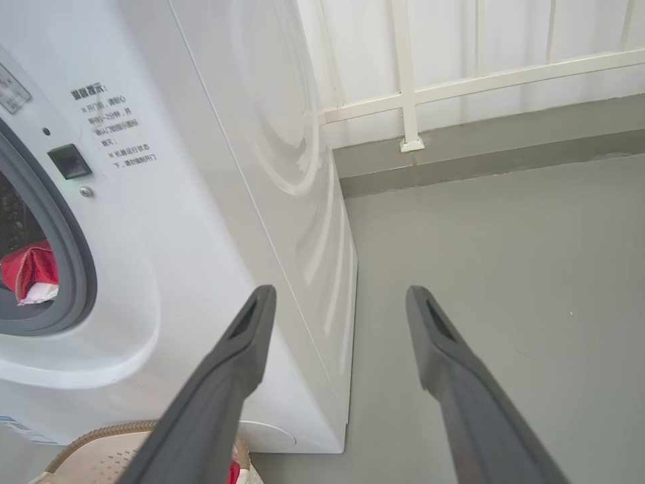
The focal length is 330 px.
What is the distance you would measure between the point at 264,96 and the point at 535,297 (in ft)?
1.840

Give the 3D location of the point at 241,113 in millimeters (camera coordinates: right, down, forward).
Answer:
(-63, -98, 265)

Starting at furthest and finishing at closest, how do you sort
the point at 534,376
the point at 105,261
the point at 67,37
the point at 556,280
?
1. the point at 556,280
2. the point at 534,376
3. the point at 105,261
4. the point at 67,37

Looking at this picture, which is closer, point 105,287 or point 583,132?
point 105,287

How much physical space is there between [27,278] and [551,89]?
1.373 meters

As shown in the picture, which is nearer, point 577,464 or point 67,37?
point 67,37

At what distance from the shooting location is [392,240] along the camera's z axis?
2.748 feet

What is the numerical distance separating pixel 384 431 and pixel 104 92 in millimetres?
494

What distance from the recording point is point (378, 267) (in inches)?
30.13

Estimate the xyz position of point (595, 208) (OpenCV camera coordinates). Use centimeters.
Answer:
(62.1, -7.8, 72.9)

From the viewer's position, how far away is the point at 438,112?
113.7 centimetres

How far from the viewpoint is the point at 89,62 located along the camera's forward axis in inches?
6.70

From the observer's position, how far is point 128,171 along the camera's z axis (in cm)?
20.3

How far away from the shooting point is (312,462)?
1.464 feet

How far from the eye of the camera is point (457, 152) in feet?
3.273

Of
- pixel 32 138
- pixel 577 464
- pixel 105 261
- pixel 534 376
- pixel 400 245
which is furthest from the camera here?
pixel 400 245

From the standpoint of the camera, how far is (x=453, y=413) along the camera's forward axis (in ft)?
0.220

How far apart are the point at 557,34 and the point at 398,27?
45.0 cm

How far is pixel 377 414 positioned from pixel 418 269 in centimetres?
34.0

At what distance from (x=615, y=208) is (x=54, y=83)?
0.956 m

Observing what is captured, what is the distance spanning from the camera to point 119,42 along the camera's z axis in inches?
6.46

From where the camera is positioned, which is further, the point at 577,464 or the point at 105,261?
the point at 577,464

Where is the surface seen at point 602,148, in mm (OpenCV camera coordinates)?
(763, -255, 881)
